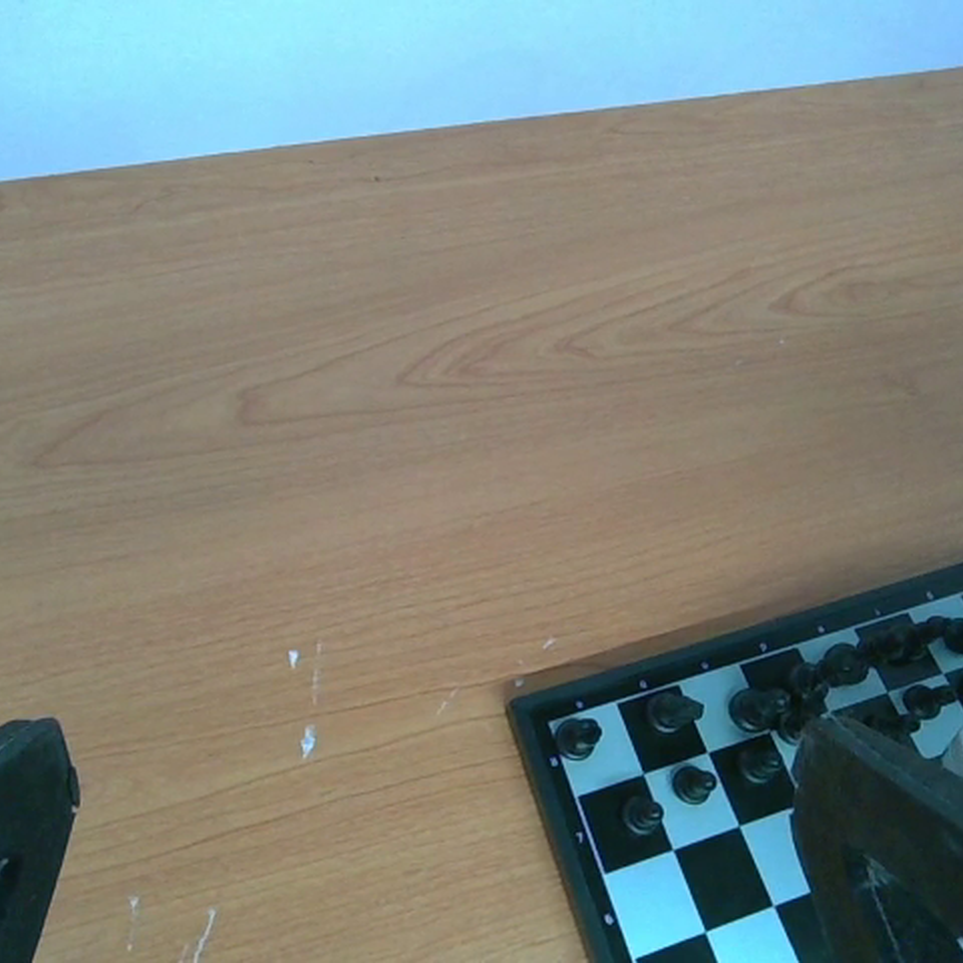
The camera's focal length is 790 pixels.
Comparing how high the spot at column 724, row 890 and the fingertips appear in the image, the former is lower.
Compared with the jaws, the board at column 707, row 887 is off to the right.
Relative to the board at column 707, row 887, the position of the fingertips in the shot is higher.
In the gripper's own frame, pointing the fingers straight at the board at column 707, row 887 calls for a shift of 114 mm right and 214 mm down.
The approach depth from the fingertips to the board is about 150 mm.
